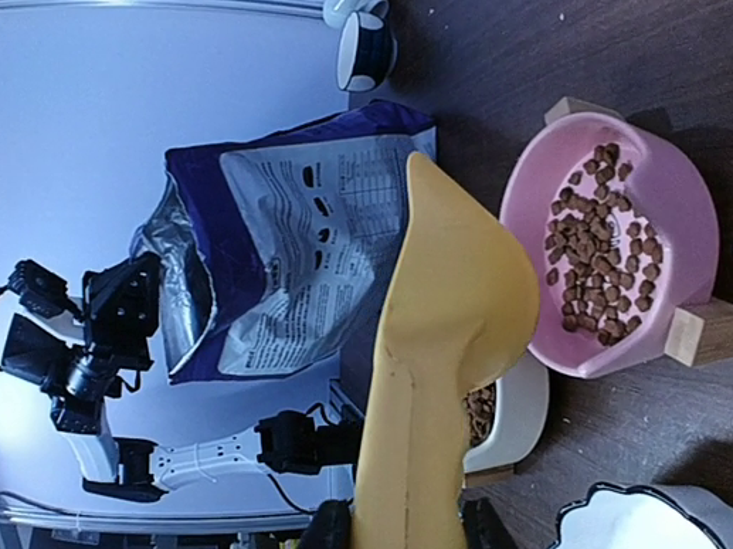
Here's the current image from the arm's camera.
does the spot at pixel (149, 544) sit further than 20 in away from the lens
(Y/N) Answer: Y
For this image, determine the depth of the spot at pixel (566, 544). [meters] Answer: 0.221 m
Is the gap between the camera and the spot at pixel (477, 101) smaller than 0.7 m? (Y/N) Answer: Y
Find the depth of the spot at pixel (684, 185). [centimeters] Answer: 16.4 cm
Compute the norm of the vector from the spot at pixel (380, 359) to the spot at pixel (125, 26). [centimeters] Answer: 94.3 cm
